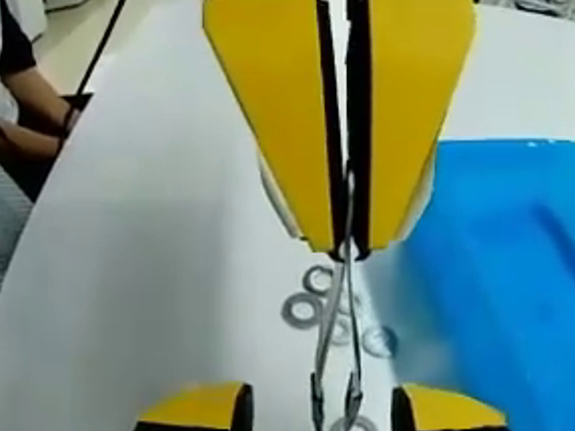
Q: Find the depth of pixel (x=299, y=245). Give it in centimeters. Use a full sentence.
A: Measured from the camera, pixel (x=299, y=245) is 22.4cm away.
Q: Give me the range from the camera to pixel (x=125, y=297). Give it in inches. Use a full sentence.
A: The estimated depth of pixel (x=125, y=297) from the camera is 7.7in.
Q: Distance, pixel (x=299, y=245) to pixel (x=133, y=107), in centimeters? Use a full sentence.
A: The estimated distance from pixel (x=133, y=107) to pixel (x=299, y=245) is 20.8cm.
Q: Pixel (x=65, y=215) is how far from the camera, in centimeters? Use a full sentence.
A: The distance from the camera to pixel (x=65, y=215) is 23.8cm.
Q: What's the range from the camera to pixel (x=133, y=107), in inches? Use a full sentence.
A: In camera coordinates, pixel (x=133, y=107) has a depth of 13.2in.
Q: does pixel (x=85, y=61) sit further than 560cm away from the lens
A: No
